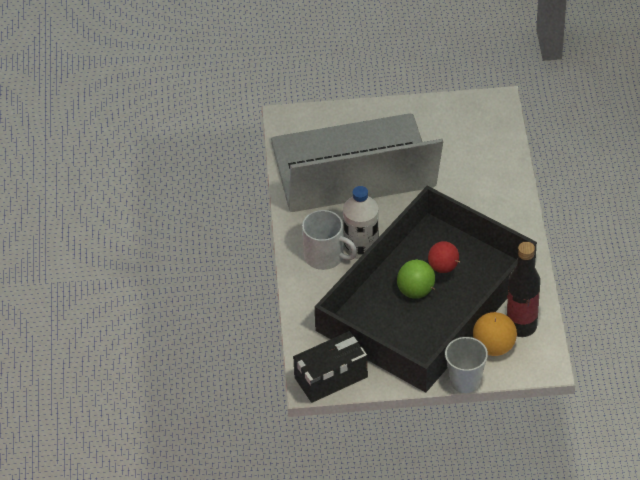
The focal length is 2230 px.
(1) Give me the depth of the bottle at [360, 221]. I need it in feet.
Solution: 14.3
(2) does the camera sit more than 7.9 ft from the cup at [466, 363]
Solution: Yes.
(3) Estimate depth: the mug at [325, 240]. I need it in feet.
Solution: 14.3
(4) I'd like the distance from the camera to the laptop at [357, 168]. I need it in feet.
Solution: 14.4
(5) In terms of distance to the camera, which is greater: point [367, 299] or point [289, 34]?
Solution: point [289, 34]
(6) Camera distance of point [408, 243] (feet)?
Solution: 14.6
